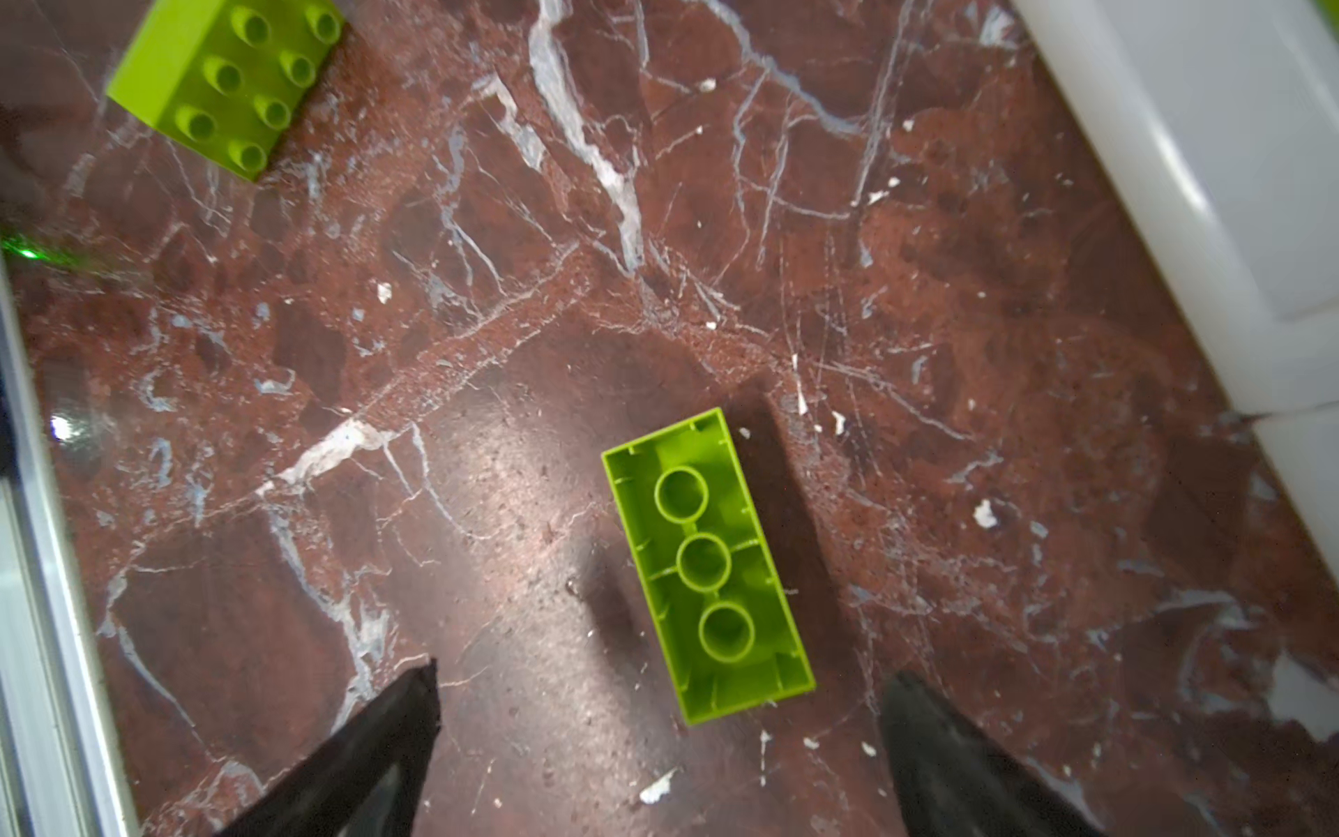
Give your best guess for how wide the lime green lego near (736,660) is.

approximately 0.031 metres

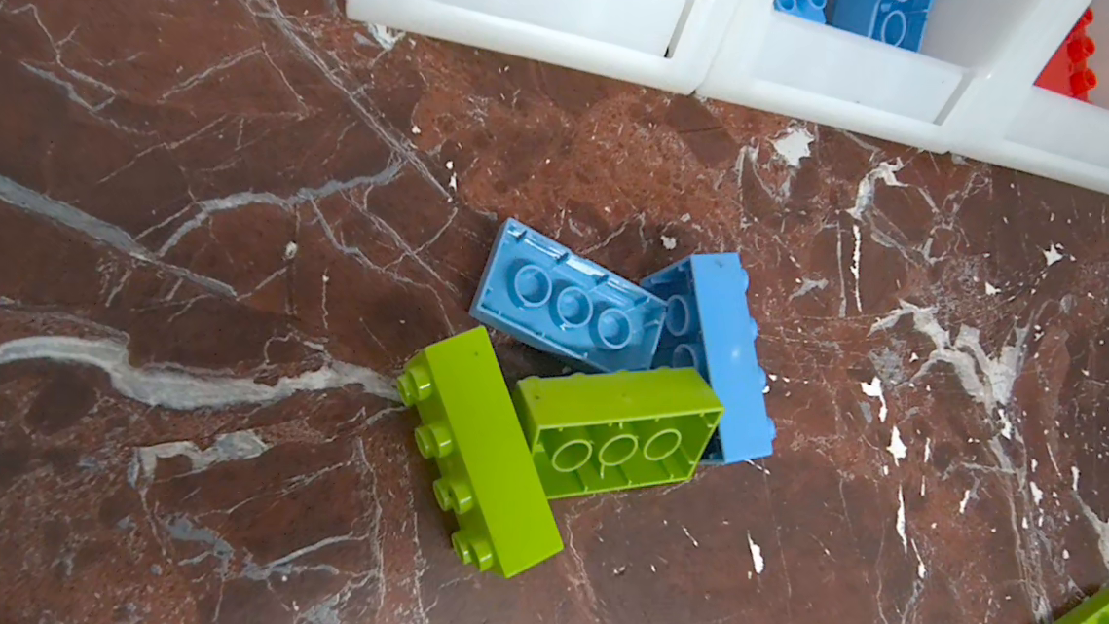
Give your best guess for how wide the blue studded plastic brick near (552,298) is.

approximately 0.033 metres

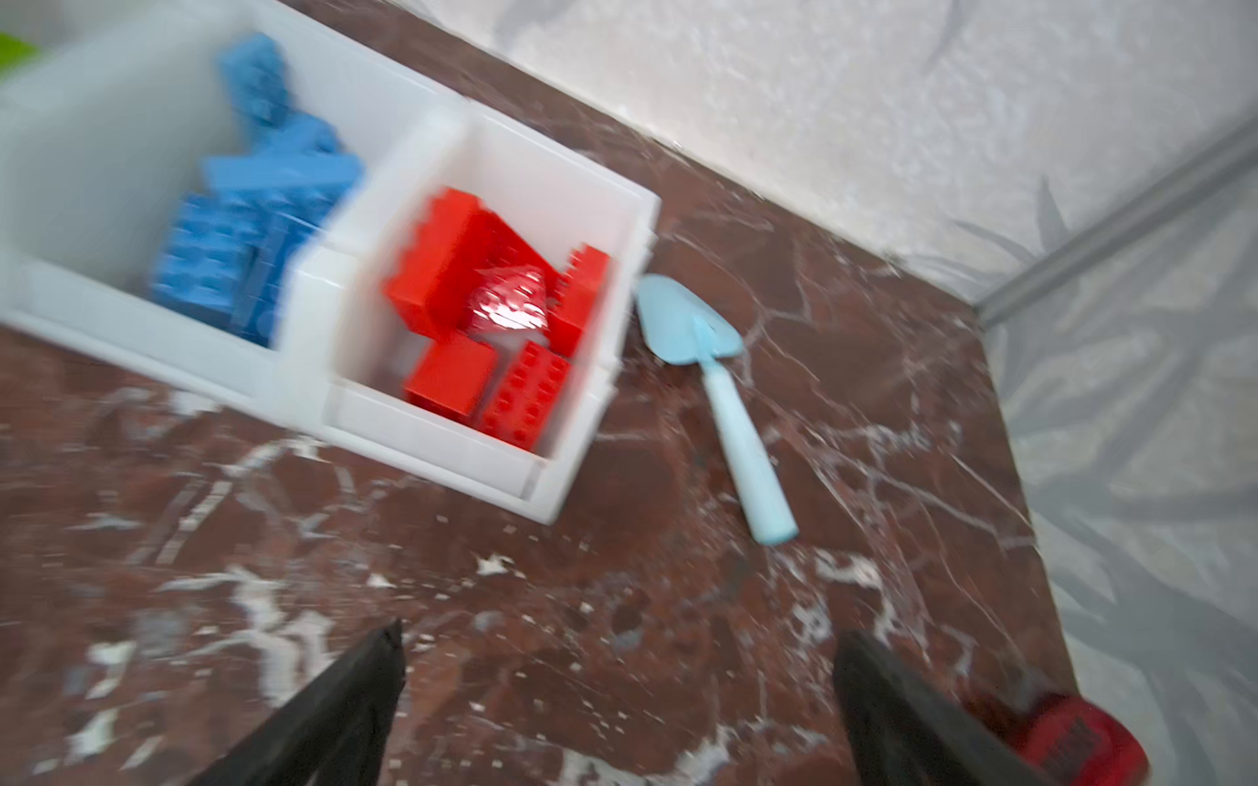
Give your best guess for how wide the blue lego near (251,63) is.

approximately 0.030 metres

